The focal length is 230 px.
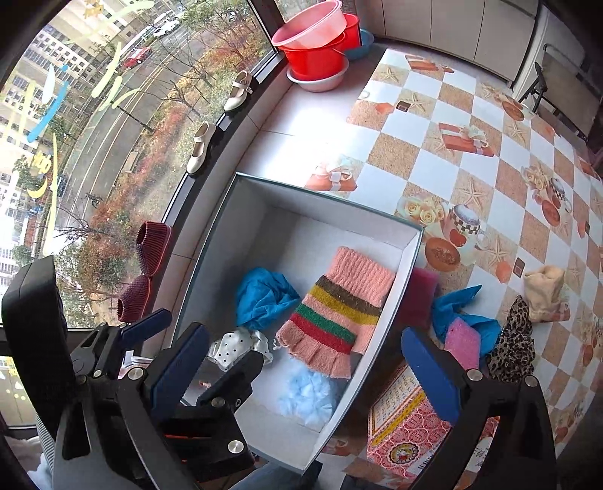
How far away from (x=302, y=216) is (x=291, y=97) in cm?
108.5

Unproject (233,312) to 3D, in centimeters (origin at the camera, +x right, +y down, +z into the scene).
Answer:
(-10.1, 7.9, 31.7)

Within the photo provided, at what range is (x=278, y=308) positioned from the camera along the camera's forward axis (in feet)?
0.829

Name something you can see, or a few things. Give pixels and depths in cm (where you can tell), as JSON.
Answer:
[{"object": "pink sponge", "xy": [462, 341], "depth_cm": 18.4}, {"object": "cream cloth", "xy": [545, 294]}]

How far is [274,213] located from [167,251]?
0.764 metres

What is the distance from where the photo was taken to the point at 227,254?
10.95 inches

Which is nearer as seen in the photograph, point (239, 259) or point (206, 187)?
point (239, 259)

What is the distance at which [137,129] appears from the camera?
1.573 metres

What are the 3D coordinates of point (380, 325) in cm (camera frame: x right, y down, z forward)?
(8.0, 7.1, 22.7)

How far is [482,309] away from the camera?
23.2 centimetres

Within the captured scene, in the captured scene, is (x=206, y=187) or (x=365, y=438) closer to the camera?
(x=365, y=438)

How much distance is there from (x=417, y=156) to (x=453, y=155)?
60 mm

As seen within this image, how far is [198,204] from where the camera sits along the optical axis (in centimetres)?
93.1

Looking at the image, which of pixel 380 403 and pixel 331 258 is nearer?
pixel 380 403

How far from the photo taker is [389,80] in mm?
309

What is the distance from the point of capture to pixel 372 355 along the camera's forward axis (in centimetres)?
18.6

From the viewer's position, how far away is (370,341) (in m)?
0.244

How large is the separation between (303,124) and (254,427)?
1.133 metres
